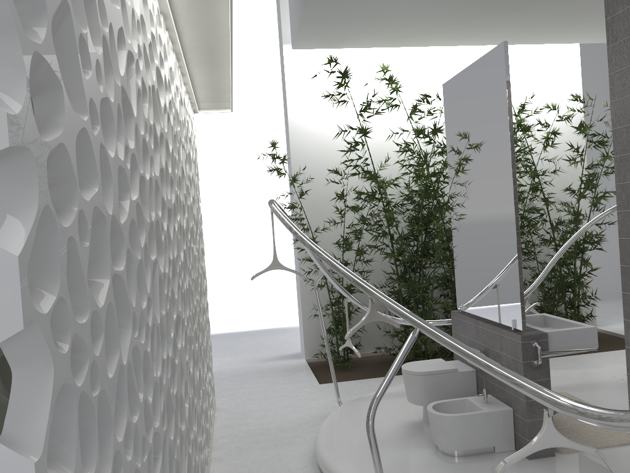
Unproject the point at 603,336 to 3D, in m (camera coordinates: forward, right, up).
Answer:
(7.93, 4.20, -1.45)

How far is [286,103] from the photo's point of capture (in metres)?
7.63

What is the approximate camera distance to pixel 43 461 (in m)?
0.83

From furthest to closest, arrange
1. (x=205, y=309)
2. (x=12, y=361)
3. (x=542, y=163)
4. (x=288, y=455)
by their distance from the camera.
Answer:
(x=542, y=163) > (x=205, y=309) > (x=288, y=455) > (x=12, y=361)

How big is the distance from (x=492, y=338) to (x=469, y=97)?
1.87 m

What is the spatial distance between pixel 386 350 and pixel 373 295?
4428 mm

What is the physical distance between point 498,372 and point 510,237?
5.90 feet

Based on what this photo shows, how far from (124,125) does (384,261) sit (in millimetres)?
6334

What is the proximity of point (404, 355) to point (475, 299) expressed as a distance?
77.2 inches

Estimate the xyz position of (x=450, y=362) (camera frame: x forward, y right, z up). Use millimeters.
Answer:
(4711, 1166, -1086)

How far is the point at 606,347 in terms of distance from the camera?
7.32 m

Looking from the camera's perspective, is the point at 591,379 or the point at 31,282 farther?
the point at 591,379

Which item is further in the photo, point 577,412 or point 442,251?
point 442,251

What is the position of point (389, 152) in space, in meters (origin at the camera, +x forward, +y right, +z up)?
(7.79, 1.06, 1.20)

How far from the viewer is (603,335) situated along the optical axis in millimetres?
8004

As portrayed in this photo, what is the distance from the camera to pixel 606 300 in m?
10.6

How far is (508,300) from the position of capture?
390 centimetres

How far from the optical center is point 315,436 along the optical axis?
4784mm

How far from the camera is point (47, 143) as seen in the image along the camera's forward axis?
949mm

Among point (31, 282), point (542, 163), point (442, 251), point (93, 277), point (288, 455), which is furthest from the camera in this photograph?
point (542, 163)

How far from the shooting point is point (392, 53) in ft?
25.5

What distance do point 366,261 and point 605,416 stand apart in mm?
5437

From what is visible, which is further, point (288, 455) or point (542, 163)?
point (542, 163)
